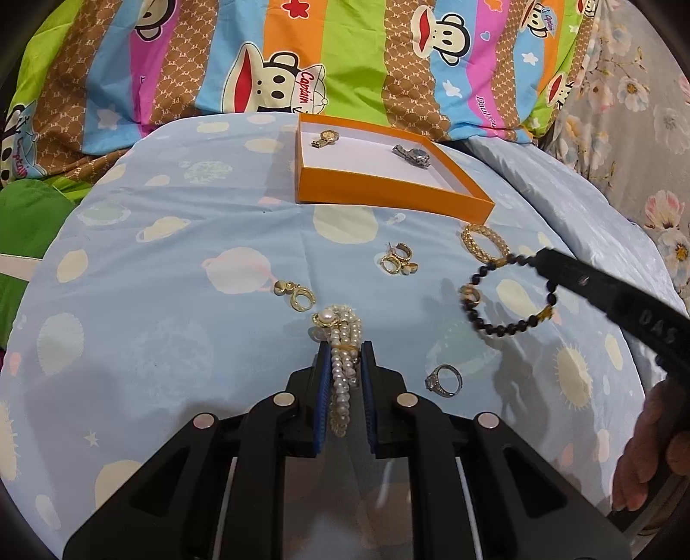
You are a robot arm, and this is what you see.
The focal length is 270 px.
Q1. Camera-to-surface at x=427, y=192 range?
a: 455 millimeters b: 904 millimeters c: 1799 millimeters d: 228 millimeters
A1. d

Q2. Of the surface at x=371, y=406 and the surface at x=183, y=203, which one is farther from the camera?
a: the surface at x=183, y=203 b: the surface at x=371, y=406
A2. a

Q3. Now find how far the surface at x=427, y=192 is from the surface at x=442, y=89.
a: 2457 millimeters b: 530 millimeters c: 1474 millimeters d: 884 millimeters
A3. b

